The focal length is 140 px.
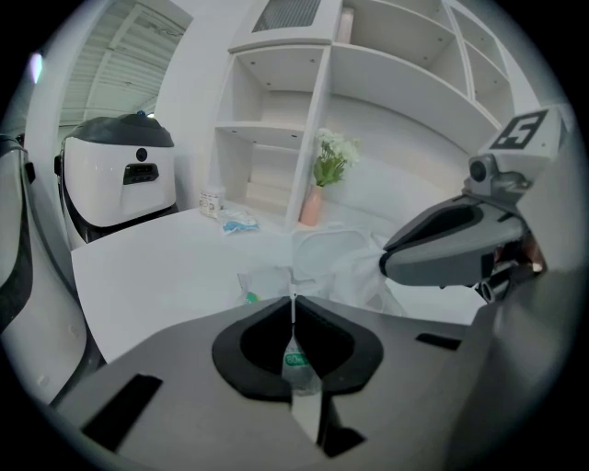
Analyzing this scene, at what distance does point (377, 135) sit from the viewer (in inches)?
16.02

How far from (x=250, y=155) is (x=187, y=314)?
0.572 metres

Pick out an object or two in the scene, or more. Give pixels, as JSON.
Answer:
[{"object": "wet wipe pack", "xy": [297, 360]}]

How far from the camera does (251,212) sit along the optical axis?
0.418 m

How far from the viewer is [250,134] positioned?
0.361 meters

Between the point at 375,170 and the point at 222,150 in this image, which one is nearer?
the point at 222,150

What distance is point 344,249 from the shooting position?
0.139 m

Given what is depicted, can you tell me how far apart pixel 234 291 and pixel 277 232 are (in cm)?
20.2

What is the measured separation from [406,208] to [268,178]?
1.893ft

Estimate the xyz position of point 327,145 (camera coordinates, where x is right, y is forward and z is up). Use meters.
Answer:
(0.088, 0.317, 0.221)

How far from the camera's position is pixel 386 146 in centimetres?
41.2

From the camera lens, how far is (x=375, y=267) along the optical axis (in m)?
0.097

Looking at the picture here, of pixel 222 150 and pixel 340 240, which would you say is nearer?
pixel 340 240

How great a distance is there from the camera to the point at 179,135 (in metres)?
0.597

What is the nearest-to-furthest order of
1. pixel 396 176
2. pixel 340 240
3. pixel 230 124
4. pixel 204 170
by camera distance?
pixel 340 240 < pixel 230 124 < pixel 204 170 < pixel 396 176

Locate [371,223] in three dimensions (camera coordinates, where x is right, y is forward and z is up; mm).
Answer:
(305, 495, 34)

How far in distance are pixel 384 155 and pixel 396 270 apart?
1.771 feet

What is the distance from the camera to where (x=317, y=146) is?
1.100ft
